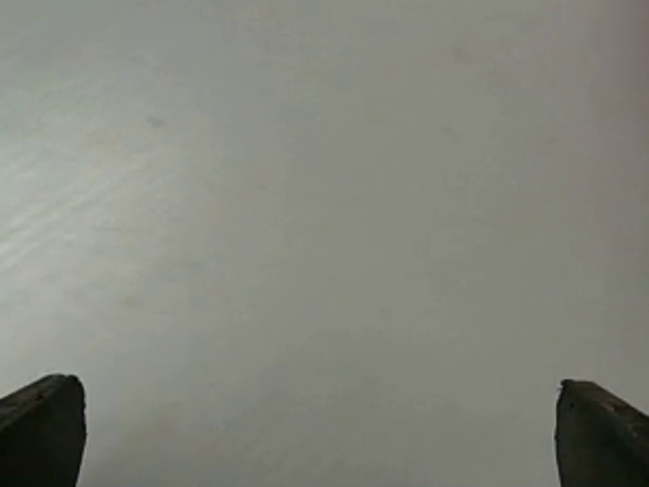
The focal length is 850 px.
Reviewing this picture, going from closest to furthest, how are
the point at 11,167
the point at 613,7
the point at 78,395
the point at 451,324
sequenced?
the point at 78,395
the point at 11,167
the point at 451,324
the point at 613,7

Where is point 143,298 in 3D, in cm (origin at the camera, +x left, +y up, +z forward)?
(6.3, -2.0, 29.9)

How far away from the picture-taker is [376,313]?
0.325 metres

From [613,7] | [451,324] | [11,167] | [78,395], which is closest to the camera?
[78,395]

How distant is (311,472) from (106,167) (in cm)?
13.3

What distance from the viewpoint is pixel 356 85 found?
33.9cm

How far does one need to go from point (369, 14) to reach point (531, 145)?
0.087m

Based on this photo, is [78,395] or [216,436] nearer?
[78,395]

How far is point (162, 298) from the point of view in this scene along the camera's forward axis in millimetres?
301

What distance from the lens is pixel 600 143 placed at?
1.218 ft

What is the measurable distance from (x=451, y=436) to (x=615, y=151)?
0.147 meters

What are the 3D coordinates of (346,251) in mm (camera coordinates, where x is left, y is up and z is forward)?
(-8, -3, 326)

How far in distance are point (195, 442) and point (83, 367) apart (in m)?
0.047

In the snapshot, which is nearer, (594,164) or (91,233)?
(91,233)

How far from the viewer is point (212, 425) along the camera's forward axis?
299 mm

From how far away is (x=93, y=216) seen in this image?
0.298 metres

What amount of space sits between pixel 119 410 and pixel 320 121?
0.431ft

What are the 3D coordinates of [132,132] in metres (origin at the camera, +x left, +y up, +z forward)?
(0.068, 0.039, 0.308)

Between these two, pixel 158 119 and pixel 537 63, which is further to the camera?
pixel 537 63

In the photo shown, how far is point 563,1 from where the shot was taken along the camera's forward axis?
37.7 cm

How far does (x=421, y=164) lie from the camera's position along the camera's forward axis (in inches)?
13.45

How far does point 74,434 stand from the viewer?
14.8 centimetres

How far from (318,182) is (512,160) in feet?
0.284
